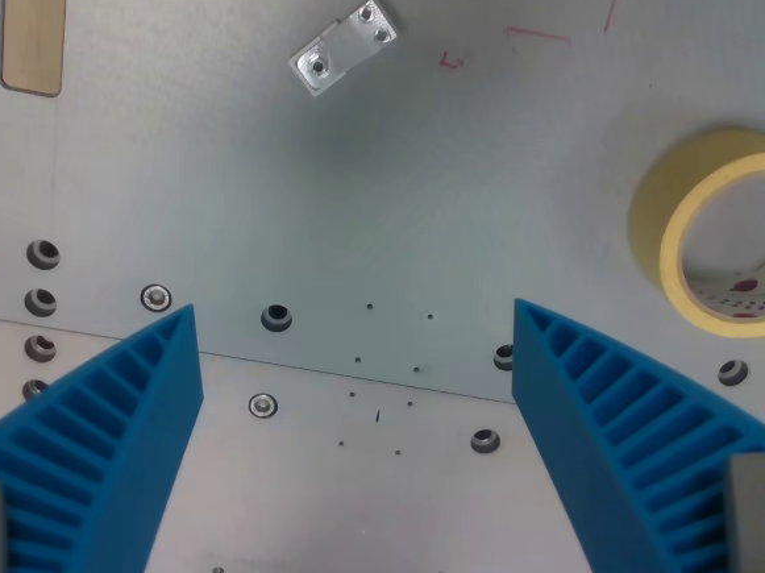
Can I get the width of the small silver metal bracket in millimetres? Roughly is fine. I'd estimate 22 millimeters.
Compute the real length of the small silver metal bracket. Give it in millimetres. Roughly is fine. around 53 millimeters
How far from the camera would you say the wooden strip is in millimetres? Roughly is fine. 401 millimeters.
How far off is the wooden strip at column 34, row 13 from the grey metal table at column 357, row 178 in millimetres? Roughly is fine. They're about 182 millimeters apart.
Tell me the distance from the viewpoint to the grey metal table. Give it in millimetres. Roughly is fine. 436 millimeters or so.
